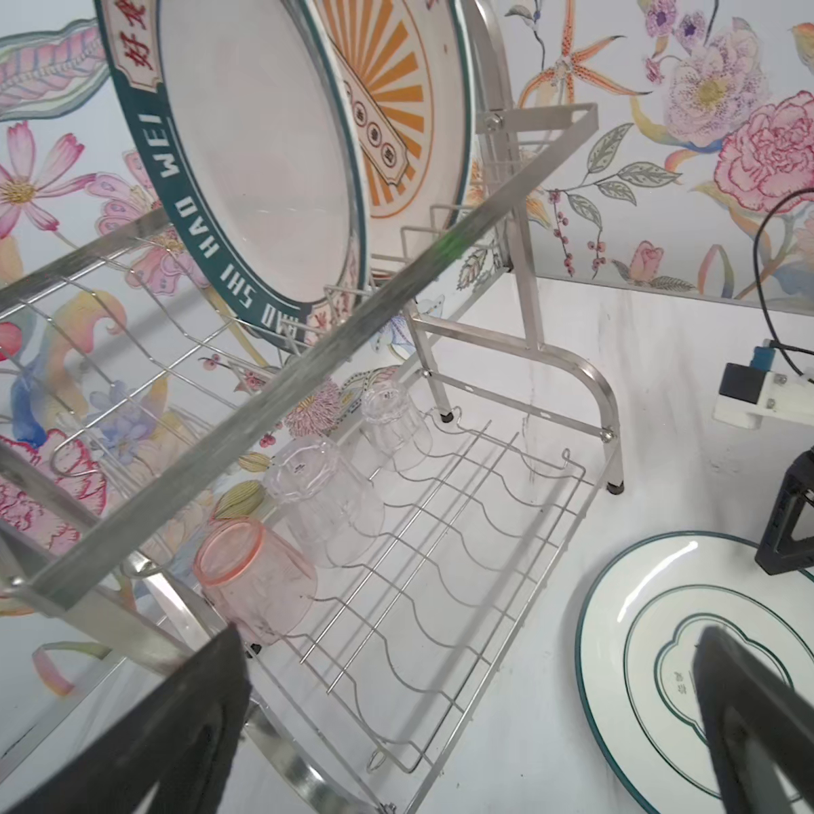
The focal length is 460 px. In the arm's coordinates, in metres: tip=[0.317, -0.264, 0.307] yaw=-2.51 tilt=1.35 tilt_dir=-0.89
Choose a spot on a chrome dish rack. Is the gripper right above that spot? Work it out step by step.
Chrome dish rack: at (262, 422)
Where the gripper would land: below the image
Offset right in the image ~ -0.056 m
Offset up in the image ~ 0.059 m
Image right, in the arm's axes = (cos(yaw), sin(yaw)) = (cos(-2.51), sin(-2.51)) = (-0.807, -0.590)
Image up, in the arm's axes = (-sin(yaw), cos(yaw)) = (0.590, -0.807)
Move = offset right * image right + offset up * image up = -0.056 * (-0.807, -0.590) + 0.059 * (0.590, -0.807) = (0.080, -0.015) m
New position = tip + move = (0.317, -0.264) + (0.080, -0.015) = (0.397, -0.279) m
Length of the move = sqrt(0.080**2 + (-0.015)**2) = 0.081 m
Lined up (within 0.02 m)? 0.081 >= 0.02, so no
